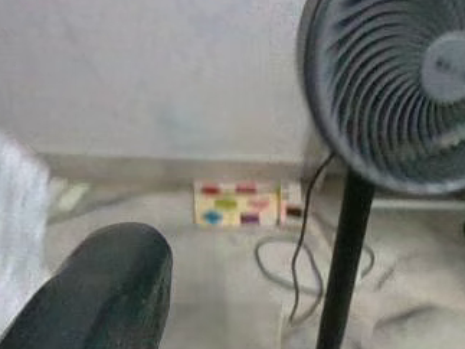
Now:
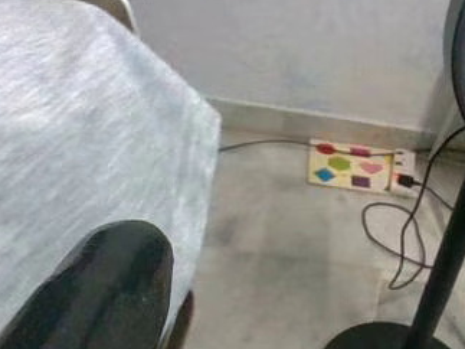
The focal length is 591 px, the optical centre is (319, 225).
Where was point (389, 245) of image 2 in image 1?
[284, 279]
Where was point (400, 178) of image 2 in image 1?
[289, 210]
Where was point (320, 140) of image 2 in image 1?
[203, 183]
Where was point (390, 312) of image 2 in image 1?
[295, 346]
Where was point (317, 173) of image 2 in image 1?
[205, 217]
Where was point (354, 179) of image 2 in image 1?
[243, 217]
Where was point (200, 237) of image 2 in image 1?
hidden
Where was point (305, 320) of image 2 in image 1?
out of view
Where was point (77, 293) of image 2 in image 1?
on the gripper
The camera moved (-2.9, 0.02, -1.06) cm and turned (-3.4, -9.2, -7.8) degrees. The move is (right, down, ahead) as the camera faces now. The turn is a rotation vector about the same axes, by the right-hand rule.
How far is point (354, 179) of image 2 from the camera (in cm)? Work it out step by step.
Same point in image 1: (243, 217)
Lens distortion: small
With the camera's turn undone = (243, 217) rotated by (3.4, 9.2, 7.8) degrees = (342, 178)
Parallax in x = 342 - 354 = -12 px
Pixels from centre = 342 - 319 = 23 px
Depth = (focal length * move right - pixels from centre * move ahead) / parallax = (591 * (-2.9) - 23 * (-1.06)) / (-12) = (-1713.9 - (-24.38)) / (-12) = -1689.52 / (-12) = 140.8 cm
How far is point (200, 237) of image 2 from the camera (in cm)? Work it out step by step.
Same point in image 1: hidden, so can't triangulate
Depth: about 30.3 cm
